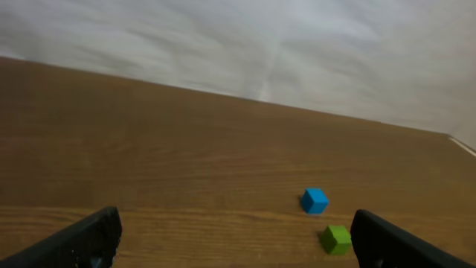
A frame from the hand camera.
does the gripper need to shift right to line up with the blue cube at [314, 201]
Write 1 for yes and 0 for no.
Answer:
1
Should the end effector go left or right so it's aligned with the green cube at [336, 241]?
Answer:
right
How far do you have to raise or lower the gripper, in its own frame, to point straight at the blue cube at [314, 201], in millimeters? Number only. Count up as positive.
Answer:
-167
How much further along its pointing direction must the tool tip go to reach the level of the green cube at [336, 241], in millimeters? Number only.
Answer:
141
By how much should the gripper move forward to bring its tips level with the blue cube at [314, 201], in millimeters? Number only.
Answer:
202
